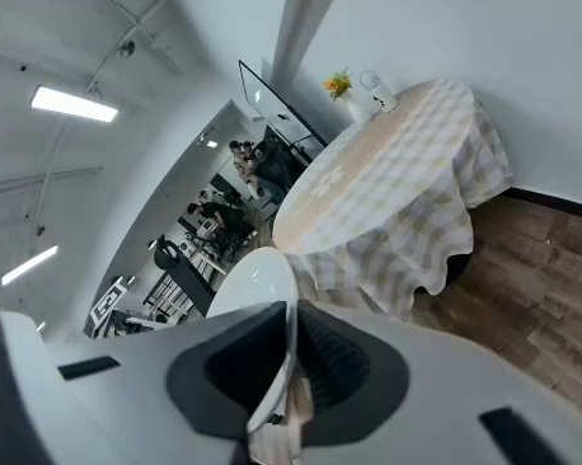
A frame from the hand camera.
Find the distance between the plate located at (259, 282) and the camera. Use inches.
about 6.0 in
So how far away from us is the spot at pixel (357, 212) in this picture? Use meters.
about 0.460 m
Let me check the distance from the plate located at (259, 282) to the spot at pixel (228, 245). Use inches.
about 163.2 in
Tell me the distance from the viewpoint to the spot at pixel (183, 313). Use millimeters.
about 3811 mm
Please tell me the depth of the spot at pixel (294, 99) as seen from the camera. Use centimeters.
about 189.8 cm
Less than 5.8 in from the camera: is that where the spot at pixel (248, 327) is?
yes
